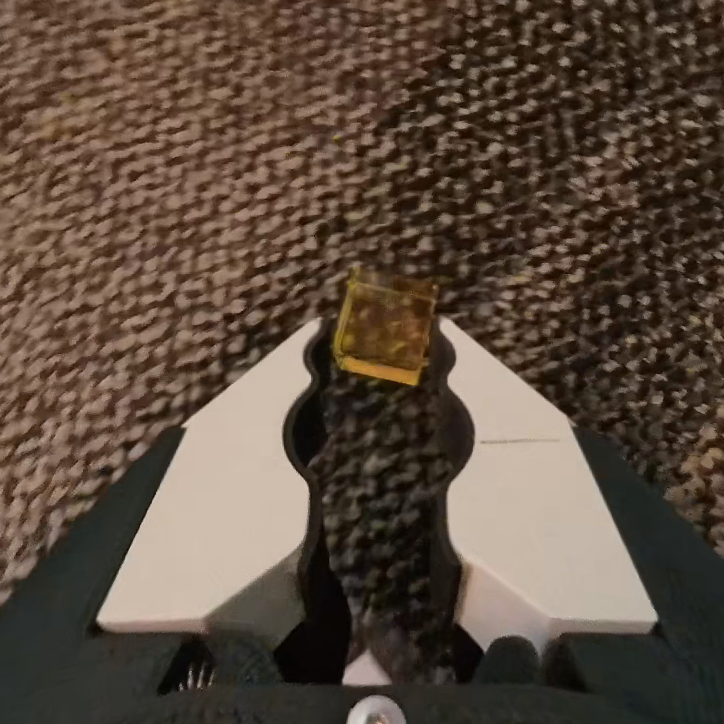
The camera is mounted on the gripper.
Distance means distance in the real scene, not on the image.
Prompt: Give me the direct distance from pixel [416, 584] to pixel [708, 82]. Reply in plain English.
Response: Close to 19.0 cm.

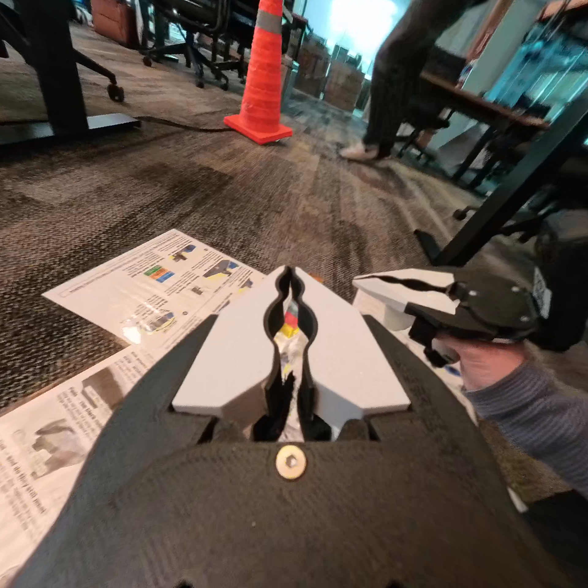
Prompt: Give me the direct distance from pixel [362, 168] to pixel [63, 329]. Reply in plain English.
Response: Close to 188.6 cm.

